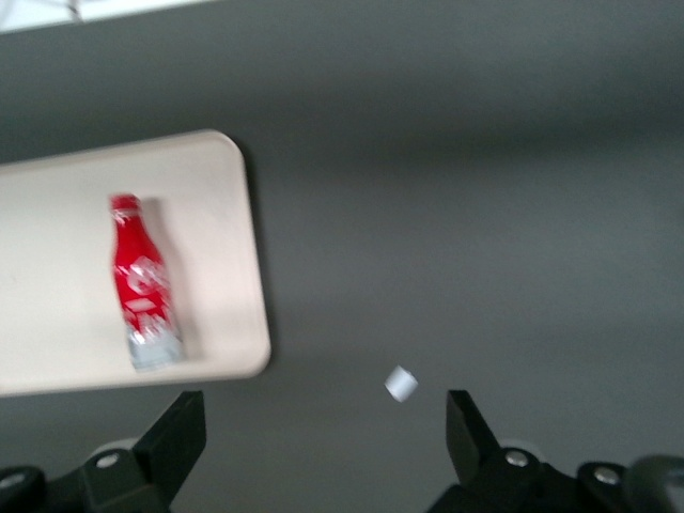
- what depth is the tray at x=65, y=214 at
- ~47.7 centimetres
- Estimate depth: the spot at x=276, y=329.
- ~45.8 centimetres
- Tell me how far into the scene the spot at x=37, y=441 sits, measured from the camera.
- ~49.7 centimetres
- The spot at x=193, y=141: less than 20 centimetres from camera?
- nope
